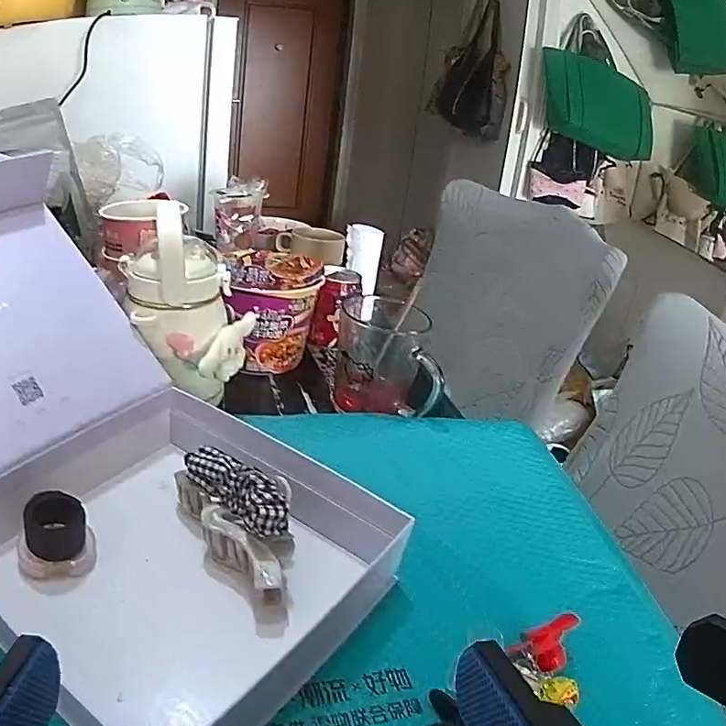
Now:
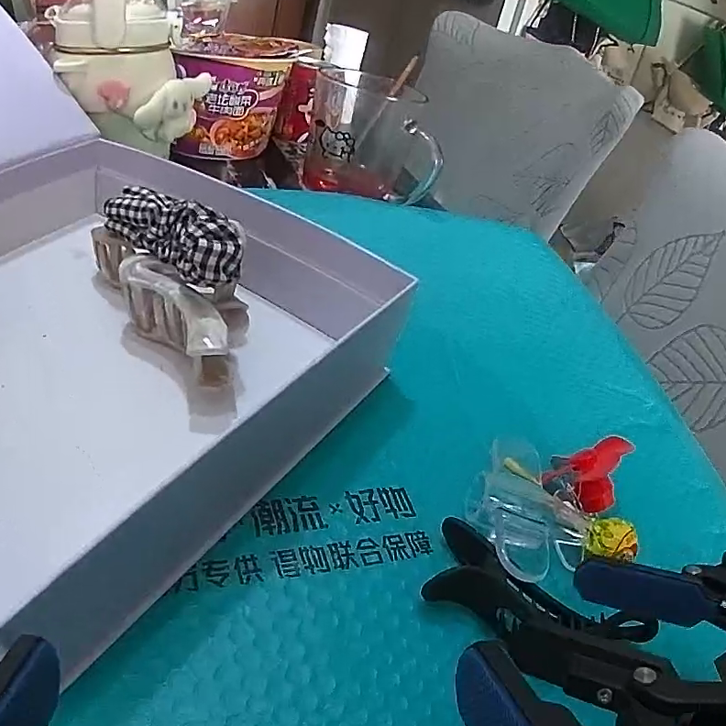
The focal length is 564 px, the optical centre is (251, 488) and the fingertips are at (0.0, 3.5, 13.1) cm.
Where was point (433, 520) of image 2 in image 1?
[423, 690]
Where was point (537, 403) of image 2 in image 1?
[515, 586]
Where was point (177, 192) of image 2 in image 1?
[239, 450]
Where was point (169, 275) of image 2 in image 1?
[238, 524]
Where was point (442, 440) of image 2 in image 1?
[434, 628]
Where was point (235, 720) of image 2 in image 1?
out of view
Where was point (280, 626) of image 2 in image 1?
out of view
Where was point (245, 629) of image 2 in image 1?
out of view
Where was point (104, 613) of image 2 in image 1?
out of view
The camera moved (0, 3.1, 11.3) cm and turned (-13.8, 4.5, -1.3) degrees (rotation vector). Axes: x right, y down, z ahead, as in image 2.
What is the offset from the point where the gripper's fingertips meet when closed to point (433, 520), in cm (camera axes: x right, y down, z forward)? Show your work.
In image 1: (423, 690)
Lens distortion: too large to triangulate
Estimated depth ≈ 22.4 cm
Right of the camera ≈ 7.5 cm
Down from the camera ≈ 1.3 cm
From the fingertips = (right, down, depth) - fingertips = (7.5, 1.3, 22.4) - (0.0, 3.5, 13.1) = (7.5, -2.2, 9.3) cm
Between the fingers? no
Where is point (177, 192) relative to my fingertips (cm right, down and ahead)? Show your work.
In image 1: (239, 450)
Lens distortion: too large to triangulate
Estimated depth ≈ 28.1 cm
Right of the camera ≈ -4.1 cm
Down from the camera ≈ -16.5 cm
From the fingertips = (right, down, depth) - fingertips = (-4.1, -16.5, 28.1) - (0.0, 3.5, 13.1) = (-4.1, -20.0, 15.0) cm
Between the fingers? no
